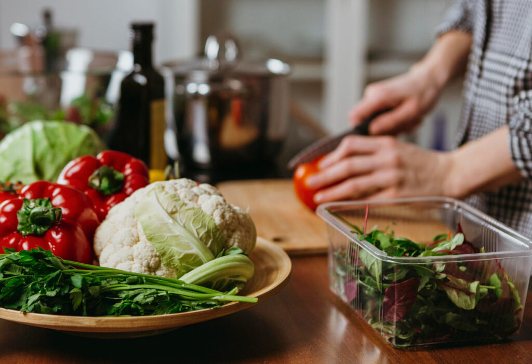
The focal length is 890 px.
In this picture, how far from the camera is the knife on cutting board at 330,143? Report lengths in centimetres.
138.0 cm

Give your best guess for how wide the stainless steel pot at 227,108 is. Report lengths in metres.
0.218 m

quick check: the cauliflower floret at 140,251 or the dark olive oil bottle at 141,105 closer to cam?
The cauliflower floret

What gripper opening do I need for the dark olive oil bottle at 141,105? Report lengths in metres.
0.073 m

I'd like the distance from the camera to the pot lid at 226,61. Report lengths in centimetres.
148.5 cm

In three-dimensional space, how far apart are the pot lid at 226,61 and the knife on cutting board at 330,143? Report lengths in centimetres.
24.2 cm

